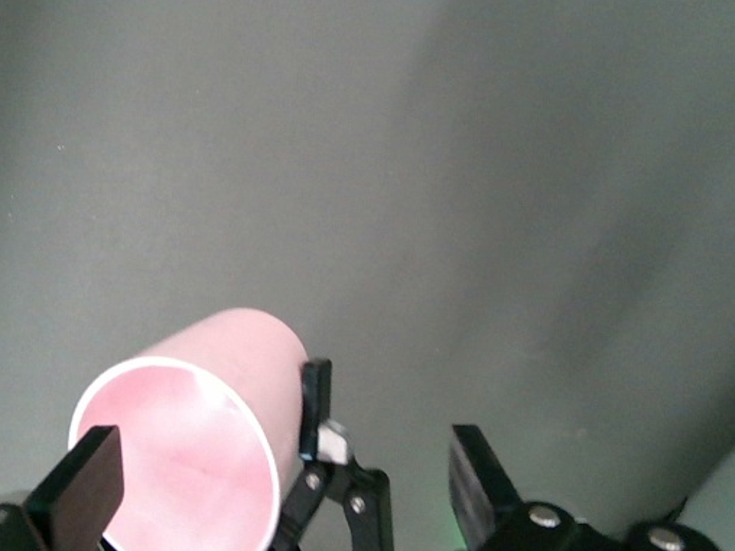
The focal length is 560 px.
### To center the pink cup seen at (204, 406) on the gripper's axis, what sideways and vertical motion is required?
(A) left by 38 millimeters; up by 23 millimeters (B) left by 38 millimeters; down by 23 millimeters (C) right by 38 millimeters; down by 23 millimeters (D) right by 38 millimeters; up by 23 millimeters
B

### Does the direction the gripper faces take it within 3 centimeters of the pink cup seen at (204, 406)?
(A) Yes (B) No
B

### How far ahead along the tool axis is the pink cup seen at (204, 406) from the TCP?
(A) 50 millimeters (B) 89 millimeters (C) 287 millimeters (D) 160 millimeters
B

